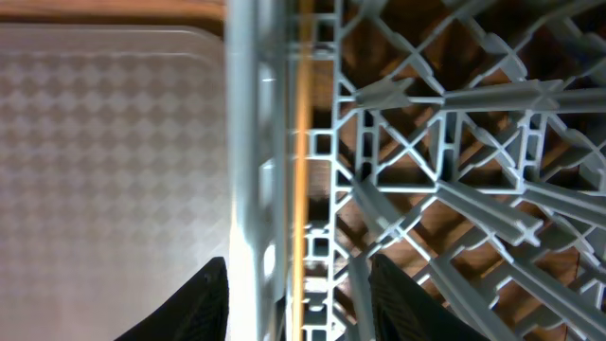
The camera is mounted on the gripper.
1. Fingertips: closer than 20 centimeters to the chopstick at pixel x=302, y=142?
yes
